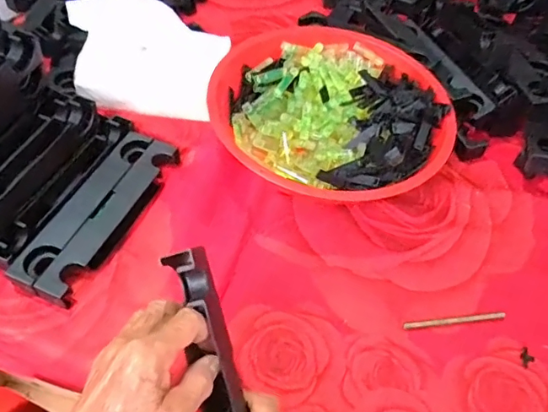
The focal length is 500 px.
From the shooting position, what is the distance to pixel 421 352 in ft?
1.46

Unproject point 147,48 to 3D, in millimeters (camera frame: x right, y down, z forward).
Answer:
(-137, -170, 543)

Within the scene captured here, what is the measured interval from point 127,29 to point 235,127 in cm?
15.5

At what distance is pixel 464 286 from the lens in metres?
0.49

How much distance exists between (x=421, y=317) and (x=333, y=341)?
0.09m

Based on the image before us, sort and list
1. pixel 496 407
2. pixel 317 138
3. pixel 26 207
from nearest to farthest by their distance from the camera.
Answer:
pixel 496 407 < pixel 26 207 < pixel 317 138

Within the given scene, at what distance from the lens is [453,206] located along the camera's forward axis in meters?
0.54

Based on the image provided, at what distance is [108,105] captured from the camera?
570 mm

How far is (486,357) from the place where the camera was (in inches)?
17.61

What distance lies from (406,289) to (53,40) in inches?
19.47

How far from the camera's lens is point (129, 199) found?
48.9cm

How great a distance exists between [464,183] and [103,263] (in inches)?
15.39

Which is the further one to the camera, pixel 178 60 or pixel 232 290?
pixel 178 60

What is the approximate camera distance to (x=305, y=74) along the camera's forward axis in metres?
0.57

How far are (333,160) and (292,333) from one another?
0.18m

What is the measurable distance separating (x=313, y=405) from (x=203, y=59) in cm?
37.8

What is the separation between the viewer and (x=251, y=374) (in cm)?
42.2

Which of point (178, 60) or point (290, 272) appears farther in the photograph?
point (178, 60)

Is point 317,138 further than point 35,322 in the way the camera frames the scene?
Yes

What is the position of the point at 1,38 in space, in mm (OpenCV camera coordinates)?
(-264, -162, 485)

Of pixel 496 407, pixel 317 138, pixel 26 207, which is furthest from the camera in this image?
pixel 317 138

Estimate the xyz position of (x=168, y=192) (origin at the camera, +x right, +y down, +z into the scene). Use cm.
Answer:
(-11.0, -1.4, 51.9)

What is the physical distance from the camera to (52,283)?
1.408 feet
